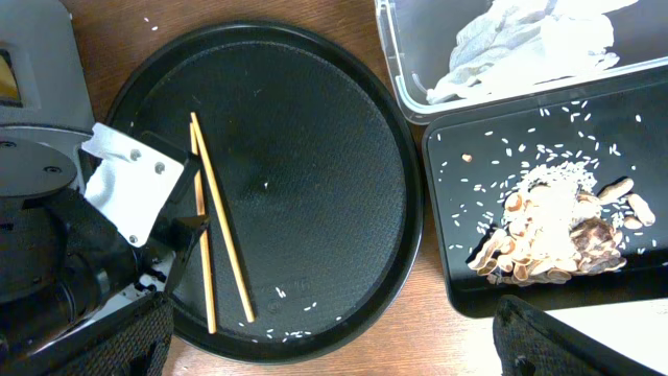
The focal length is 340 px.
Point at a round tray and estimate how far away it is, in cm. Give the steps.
Pixel: (309, 140)
Opposite edges: (225, 26), (331, 350)
Size in the image = √((331 - 225)² + (350 - 26)²) = 341 px
Physical size ≈ 35.8 cm
Depth = focal length · physical size / size in the image = 340 · 35.8 / 341 = 35.7 cm
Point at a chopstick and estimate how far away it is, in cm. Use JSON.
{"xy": [193, 115], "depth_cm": 37.0}
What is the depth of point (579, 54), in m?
0.268
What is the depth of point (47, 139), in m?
0.340
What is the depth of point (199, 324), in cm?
40.0
